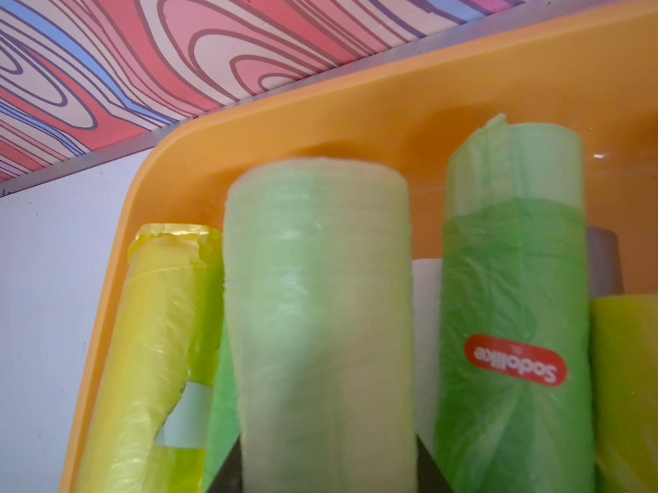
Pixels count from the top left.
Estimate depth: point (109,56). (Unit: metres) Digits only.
0.275
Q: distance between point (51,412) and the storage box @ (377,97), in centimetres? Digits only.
35.7
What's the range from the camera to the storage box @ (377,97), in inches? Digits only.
6.2
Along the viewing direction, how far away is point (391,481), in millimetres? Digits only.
69
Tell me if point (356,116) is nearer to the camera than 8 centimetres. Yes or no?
No
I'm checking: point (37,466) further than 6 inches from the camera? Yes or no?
Yes
